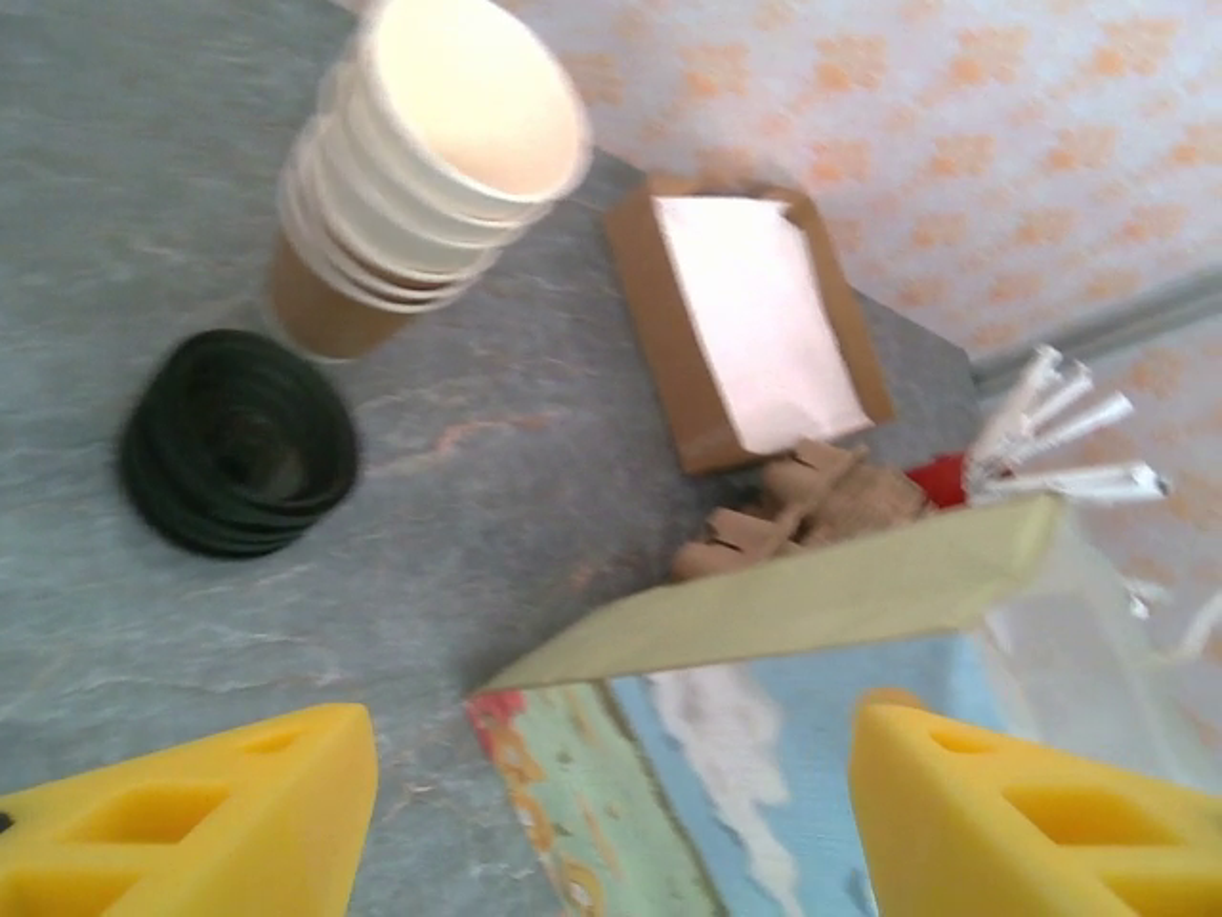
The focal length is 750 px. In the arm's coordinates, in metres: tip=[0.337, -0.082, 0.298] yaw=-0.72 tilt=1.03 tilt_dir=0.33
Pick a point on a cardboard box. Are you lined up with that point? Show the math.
Cardboard box: pixel (707, 440)
Going straight down, the gripper lands at: (170, 759)
Gap right in the image ≈ 0.282 m
Gap up in the image ≈ 0.203 m
Image right, in the arm's axes = (cos(yaw), sin(yaw)) = (cos(-0.72), sin(-0.72)) = (0.752, -0.659)
Image up, in the arm's axes = (-sin(yaw), cos(yaw)) = (0.659, 0.752)
Move = gap right · image right + gap up · image up = 0.282 · (0.752, -0.659) + 0.203 · (0.659, 0.752) = (0.346, -0.033) m
New position = tip + move = (0.337, -0.082) + (0.346, -0.033) = (0.683, -0.115) m
Length of the move = √(0.346² + (-0.033)²) = 0.348 m
Lined up (within 0.02 m)? 0.348 ≥ 0.02, so no
